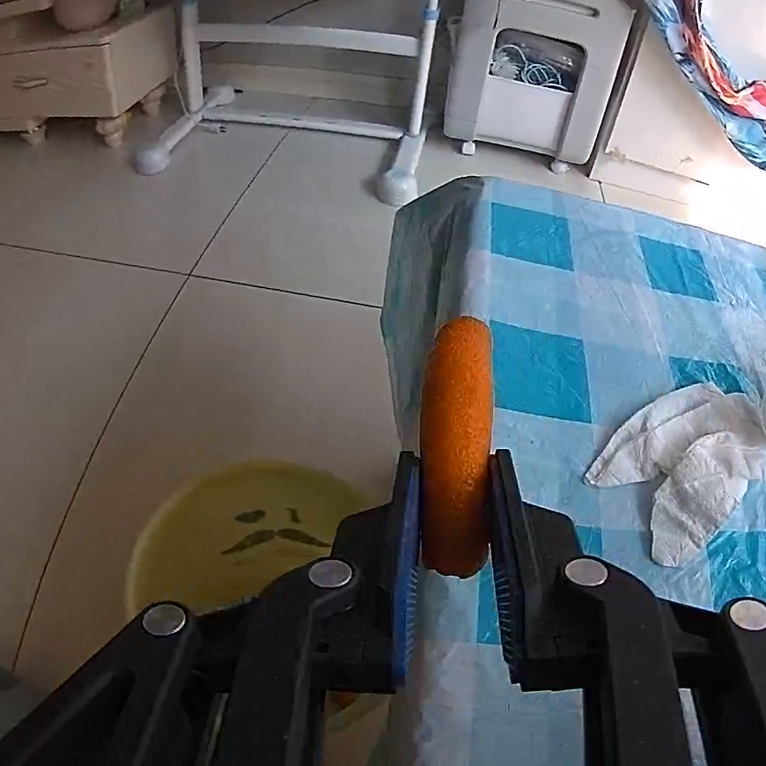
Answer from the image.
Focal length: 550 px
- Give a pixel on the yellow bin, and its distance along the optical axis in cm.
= (247,535), 46.1 cm
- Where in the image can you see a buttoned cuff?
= No buttoned cuff in this image.
